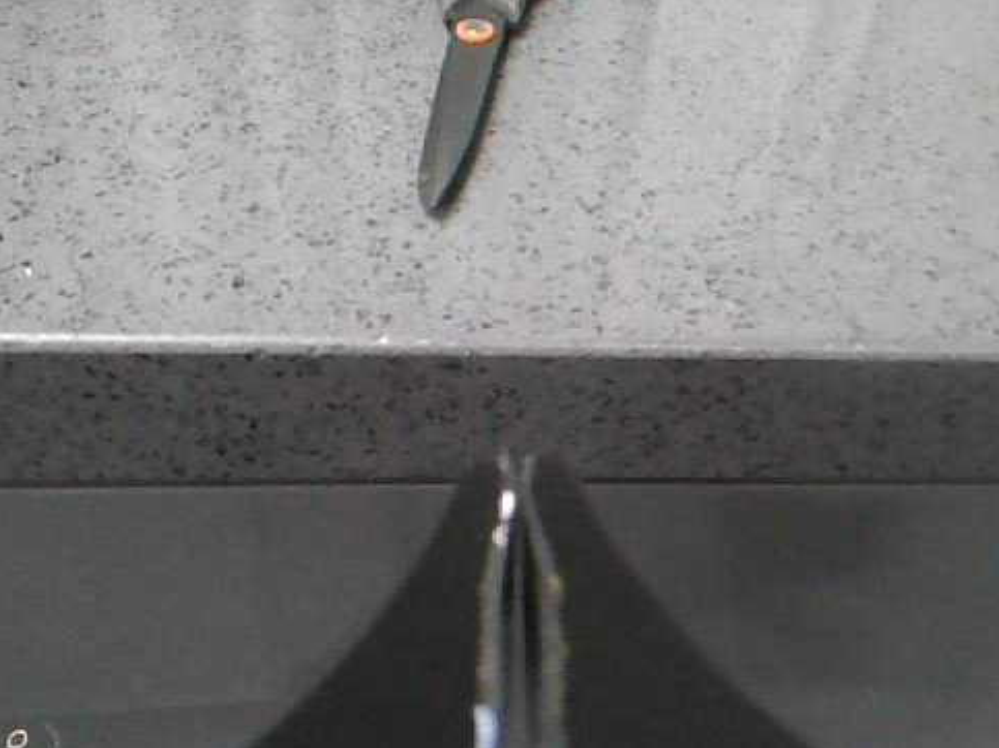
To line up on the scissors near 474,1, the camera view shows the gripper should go up.
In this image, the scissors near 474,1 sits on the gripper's left.
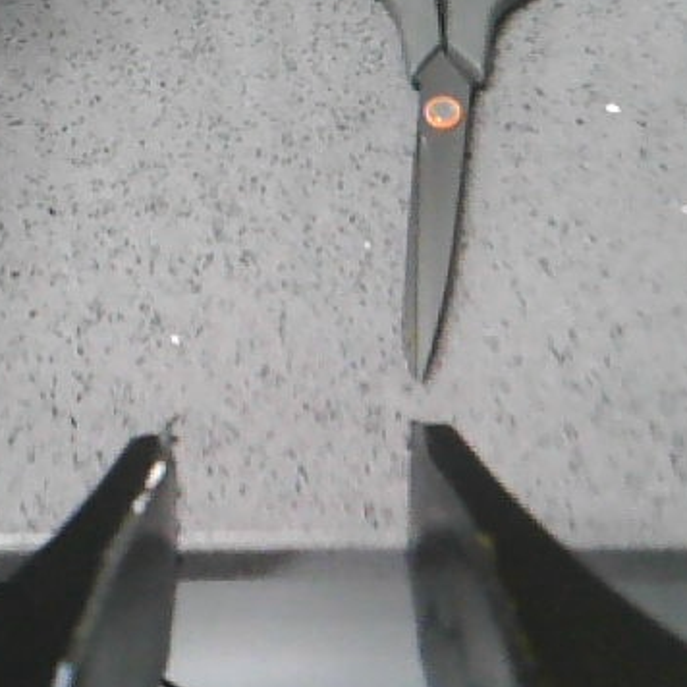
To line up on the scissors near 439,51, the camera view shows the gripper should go up.
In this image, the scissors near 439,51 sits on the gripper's right.
